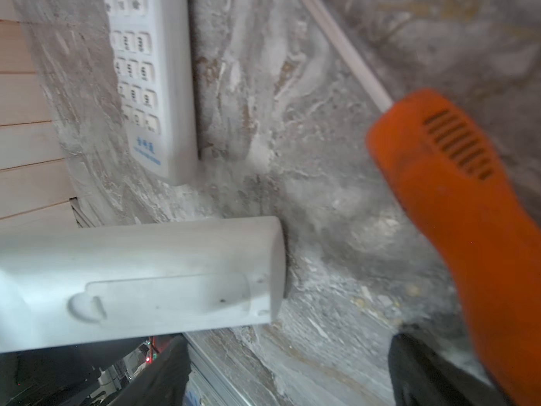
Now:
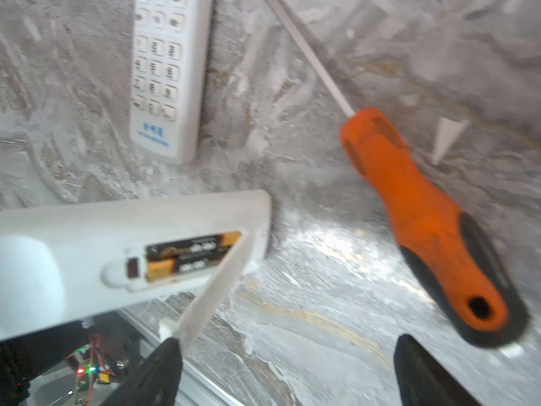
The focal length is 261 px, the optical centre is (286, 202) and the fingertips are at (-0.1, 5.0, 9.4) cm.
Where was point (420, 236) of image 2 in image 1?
[525, 375]
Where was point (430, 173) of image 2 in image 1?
out of view
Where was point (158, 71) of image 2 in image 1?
[134, 73]
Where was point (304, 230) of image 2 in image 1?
[330, 273]
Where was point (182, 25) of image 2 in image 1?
[145, 5]
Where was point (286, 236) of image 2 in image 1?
[308, 276]
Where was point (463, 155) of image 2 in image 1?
out of view
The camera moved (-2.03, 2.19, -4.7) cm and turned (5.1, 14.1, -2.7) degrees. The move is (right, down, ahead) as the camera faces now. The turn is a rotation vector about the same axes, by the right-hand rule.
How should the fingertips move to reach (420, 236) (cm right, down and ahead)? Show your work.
Same point in image 1: (525, 375)
Lens distortion: small
Corrected for the turn = (525, 375) rotated by (-5.1, -14.1, 2.7) degrees = (429, 386)
Parallax in y = 386 - 236 = 150 px
Pixels from centre = 386 - 202 = 184 px
Depth = (focal length · move down - pixels from centre · move ahead) / parallax = (261 · 2.19 - 184 · (-4.7)) / 150 = (571.59 - (-864.8)) / 150 = 1436.39 / 150 = 9.6 cm
Right of the camera = (x - centre x) · depth / focal length = (420 - 286) · 9.6 / 261 = 4.9 cm
Down from the camera = (y - centre y) · depth / focal length = (236 - 202) · 9.6 / 261 = 1.3 cm
From the fingertips = (right, down, depth) - fingertips = (4.9, 1.3, 9.6) - (-0.1, 5.0, 9.4) = (5.0, -3.7, 0.2) cm
Between the fingers? no
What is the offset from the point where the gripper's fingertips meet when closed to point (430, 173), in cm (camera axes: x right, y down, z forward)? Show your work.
Same point in image 1: out of view, so can't triangulate
Depth by eye ≈ 11.7 cm
Right of the camera = (x - centre x) · depth / focal length = (430 - 286) · 11.7 / 261 = 6.5 cm
Down from the camera = (y - centre y) · depth / focal length = (173 - 202) · 11.7 / 261 = -1.3 cm
From the fingertips = (right, down, depth) - fingertips = (6.5, -1.3, 11.7) - (-0.1, 5.0, 9.4) = (6.6, -6.3, 2.3) cm
Between the fingers? no
